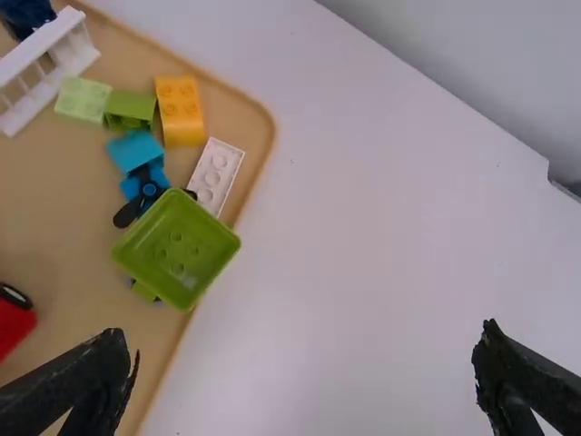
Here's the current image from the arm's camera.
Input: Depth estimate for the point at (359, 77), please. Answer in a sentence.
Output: The depth of the point at (359, 77) is 382 millimetres.
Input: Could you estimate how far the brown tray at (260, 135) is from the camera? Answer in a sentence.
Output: The brown tray at (260, 135) appears at a camera distance of 326 millimetres.
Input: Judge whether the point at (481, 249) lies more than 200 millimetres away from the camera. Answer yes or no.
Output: yes
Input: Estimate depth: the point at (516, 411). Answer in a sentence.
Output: The estimated depth of the point at (516, 411) from the camera is 81 millimetres.
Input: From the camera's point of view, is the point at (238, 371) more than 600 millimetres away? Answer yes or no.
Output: no
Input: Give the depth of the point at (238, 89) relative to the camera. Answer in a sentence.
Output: The z-distance from the camera to the point at (238, 89) is 318 millimetres.
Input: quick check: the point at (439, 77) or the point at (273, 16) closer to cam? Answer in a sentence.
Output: Checking the point at (439, 77) against the point at (273, 16), the one with less depth is the point at (273, 16).
